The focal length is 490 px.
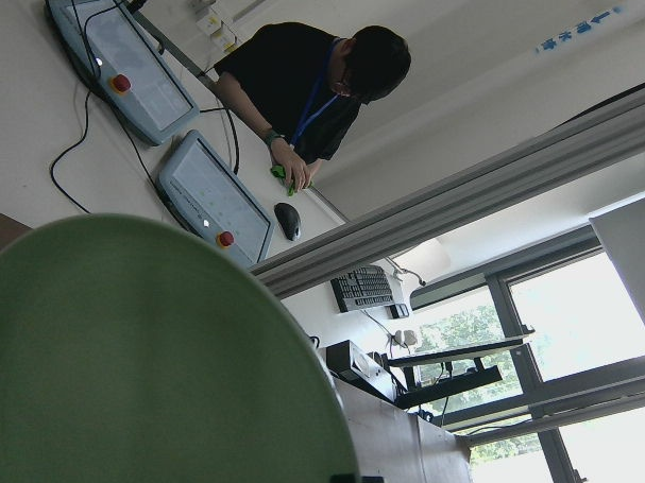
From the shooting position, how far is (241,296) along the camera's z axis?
0.198 metres

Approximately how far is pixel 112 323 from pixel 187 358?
36 millimetres

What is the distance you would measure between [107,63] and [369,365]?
0.912 meters

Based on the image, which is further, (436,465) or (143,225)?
(436,465)

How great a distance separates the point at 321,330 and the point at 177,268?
107.5 cm

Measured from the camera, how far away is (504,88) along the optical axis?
2.450m

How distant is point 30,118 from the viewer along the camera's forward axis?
73.8 cm

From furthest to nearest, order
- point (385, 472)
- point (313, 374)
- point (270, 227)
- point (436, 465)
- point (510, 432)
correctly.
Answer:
1. point (510, 432)
2. point (436, 465)
3. point (270, 227)
4. point (385, 472)
5. point (313, 374)

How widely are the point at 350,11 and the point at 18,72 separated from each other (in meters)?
2.021

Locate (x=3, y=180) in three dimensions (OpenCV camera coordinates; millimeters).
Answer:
(-429, -81, 661)

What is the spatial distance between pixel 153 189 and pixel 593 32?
86.55 inches

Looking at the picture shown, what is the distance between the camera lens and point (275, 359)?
194mm

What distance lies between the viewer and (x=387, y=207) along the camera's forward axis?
22.54 inches

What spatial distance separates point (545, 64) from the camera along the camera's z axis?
2.354 meters

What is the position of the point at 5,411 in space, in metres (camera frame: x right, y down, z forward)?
(-0.127, 0.068, 0.197)

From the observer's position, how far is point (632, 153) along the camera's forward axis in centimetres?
49.2

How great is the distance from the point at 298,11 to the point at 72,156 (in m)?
1.940

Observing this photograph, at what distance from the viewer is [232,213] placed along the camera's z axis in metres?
1.064

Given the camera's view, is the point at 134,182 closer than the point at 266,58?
Yes

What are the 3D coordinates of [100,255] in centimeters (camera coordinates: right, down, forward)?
(-9.2, 0.6, 20.5)

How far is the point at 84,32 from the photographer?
85.9cm

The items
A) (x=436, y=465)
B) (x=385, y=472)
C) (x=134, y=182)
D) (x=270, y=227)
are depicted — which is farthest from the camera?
(x=436, y=465)

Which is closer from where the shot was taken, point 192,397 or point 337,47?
point 192,397
